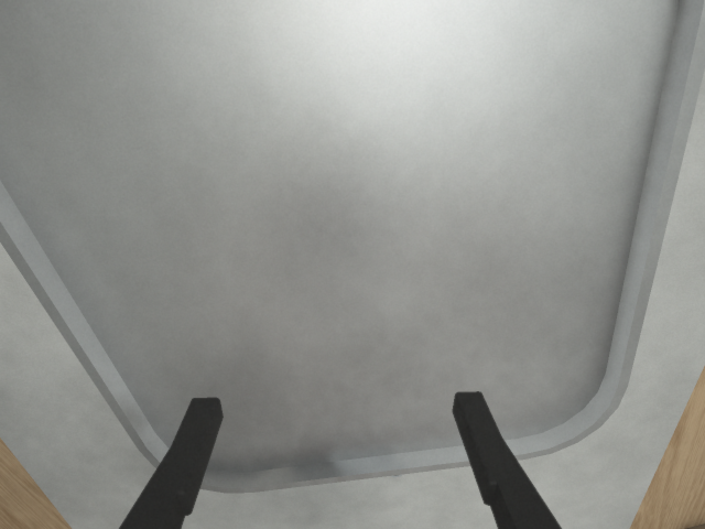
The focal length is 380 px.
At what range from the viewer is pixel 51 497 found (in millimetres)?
271

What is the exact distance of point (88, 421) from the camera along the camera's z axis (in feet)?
0.773

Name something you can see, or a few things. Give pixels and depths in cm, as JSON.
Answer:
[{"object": "tray", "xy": [346, 215], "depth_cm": 17.2}]

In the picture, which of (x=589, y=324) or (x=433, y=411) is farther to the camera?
(x=433, y=411)

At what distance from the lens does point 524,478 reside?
9.8 cm

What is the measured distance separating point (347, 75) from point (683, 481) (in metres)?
0.359

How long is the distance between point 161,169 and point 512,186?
0.151 m

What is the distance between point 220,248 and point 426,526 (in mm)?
271

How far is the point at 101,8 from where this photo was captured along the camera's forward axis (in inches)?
5.27

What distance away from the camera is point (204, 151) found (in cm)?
15.8

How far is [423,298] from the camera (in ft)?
0.636

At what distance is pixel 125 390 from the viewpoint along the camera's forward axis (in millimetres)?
216

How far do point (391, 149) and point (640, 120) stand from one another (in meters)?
0.102

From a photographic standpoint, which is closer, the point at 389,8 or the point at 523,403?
the point at 389,8

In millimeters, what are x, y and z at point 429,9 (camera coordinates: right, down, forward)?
(27, -91, 136)

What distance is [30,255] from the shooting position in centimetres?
17.0

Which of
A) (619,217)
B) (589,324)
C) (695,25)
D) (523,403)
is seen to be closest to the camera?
(695,25)

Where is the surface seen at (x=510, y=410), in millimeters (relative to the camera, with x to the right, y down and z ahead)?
(97, 90, 234)
